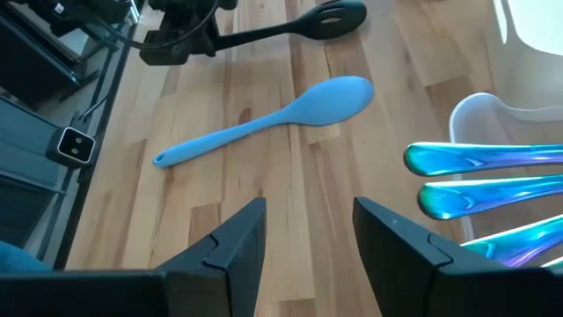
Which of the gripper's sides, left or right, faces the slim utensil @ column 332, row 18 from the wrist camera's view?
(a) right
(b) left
a
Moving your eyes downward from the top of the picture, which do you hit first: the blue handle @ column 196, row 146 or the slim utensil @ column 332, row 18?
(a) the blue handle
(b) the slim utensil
b
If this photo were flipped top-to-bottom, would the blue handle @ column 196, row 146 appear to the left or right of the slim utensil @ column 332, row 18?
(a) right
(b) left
b
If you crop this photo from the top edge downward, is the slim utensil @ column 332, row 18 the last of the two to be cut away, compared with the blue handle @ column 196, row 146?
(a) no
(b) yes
a
